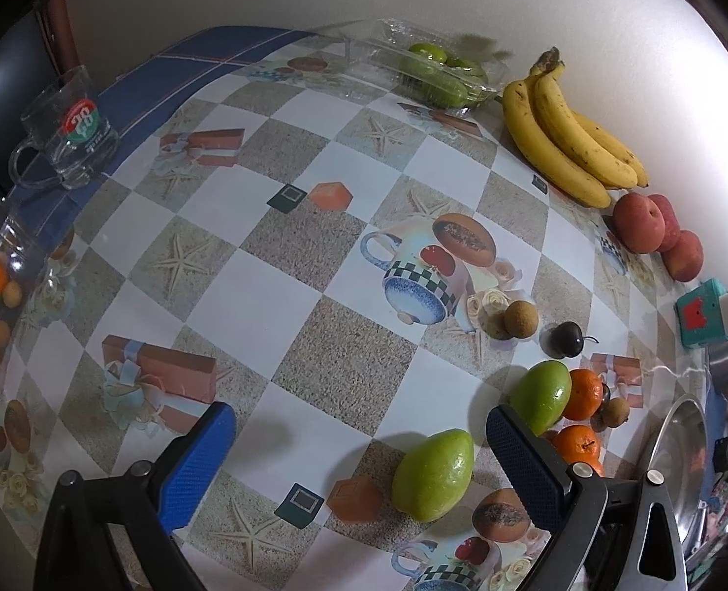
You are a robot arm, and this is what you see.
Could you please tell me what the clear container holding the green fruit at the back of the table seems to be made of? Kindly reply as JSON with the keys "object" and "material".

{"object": "clear container", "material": "plastic"}

Is the point at (x=302, y=230) or the point at (x=370, y=423) the nearer one?

Checking the point at (x=302, y=230) against the point at (x=370, y=423), the one with less depth is the point at (x=370, y=423).

From the camera's point of view, is the point at (x=347, y=567) more than 300 millimeters away? True or false?

False.

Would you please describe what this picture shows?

A gripper with blue pads reaches over a table with a checked, patterned cover, where bananas, green mangoes, small orange fruits and other fruit are laid out near a clear mug and a plastic container.

the point at (x=387, y=105) vs the point at (x=551, y=459), which is further away

In terms of distance to the camera, between the point at (x=387, y=105) and the point at (x=551, y=459) the larger belongs to the point at (x=387, y=105).

Give me the range from the camera to the green mango at (x=433, y=476).

The distance between the lens and the green mango at (x=433, y=476) is 123 millimeters.

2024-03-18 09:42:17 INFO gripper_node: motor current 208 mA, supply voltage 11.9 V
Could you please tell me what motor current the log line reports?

208 mA

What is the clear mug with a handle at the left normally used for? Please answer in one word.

Drinking

